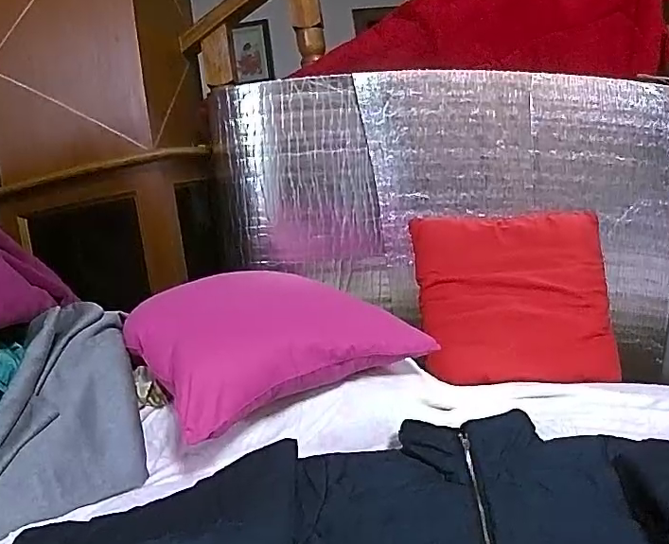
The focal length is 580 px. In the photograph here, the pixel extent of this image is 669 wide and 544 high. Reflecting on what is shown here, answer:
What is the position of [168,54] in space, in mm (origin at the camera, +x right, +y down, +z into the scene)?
(-332, -489, 1168)

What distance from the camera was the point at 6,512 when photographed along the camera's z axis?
0.616 metres

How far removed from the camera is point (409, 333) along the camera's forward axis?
0.868m

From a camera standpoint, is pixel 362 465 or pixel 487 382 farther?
pixel 487 382

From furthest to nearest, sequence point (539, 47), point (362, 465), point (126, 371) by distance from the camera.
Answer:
1. point (539, 47)
2. point (126, 371)
3. point (362, 465)

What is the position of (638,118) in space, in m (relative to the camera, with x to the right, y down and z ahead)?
(0.636, -0.361, 1.086)

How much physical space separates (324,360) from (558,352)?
0.493 meters

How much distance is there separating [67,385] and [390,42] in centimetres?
91.6

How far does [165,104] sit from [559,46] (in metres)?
0.819

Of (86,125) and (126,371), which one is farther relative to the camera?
(86,125)

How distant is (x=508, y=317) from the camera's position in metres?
1.069

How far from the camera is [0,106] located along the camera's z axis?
3.479 ft

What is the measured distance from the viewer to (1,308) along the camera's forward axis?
0.750 meters

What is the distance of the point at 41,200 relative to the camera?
3.553ft

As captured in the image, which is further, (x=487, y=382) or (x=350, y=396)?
(x=487, y=382)

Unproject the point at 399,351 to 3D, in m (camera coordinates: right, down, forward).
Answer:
(0.096, 0.114, 0.844)

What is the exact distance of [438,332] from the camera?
107.9cm

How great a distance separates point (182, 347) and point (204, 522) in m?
0.301

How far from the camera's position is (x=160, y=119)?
109.5 centimetres

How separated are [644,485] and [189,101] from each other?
1137 millimetres

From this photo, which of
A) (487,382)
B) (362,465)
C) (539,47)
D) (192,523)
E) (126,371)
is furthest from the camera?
(539,47)

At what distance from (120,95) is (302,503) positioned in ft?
2.736

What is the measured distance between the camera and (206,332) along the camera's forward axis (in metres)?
0.786
